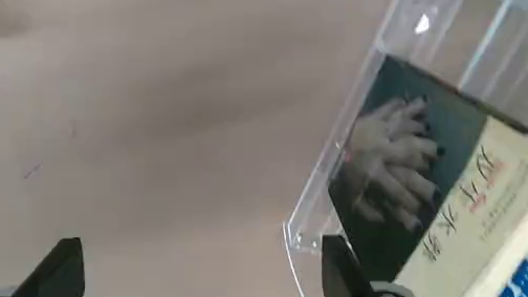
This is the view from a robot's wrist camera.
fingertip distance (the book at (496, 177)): 18.3 centimeters
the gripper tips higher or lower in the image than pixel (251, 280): higher
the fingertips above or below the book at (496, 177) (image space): below
